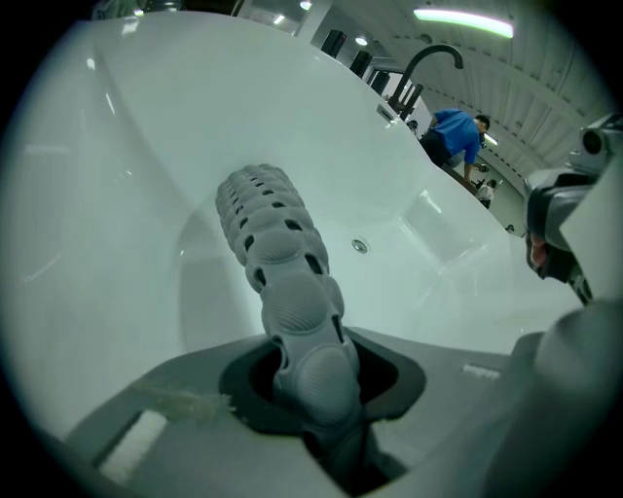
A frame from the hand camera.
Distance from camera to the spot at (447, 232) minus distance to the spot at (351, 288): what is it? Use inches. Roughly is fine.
By about 12 inches.
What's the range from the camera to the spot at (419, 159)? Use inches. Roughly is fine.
The spot at (419, 159) sits about 25 inches away.
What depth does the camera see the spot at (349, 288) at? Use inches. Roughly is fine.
About 16 inches from the camera.
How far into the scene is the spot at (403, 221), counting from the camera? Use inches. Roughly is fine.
It's 33 inches away.
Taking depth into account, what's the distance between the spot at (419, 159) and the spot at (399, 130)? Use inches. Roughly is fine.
Roughly 12 inches.
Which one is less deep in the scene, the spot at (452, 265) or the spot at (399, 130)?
Pretty sure it's the spot at (399, 130).
